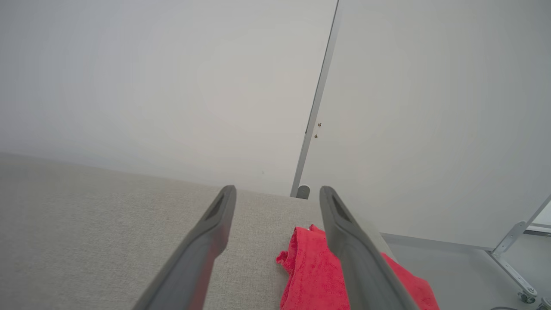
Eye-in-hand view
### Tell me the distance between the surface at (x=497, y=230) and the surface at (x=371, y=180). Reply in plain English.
That's roughly 64.0 centimetres.

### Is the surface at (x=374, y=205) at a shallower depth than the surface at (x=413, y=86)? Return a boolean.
false

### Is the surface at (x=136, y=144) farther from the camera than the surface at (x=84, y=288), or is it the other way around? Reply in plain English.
The surface at (x=136, y=144), I'd say.

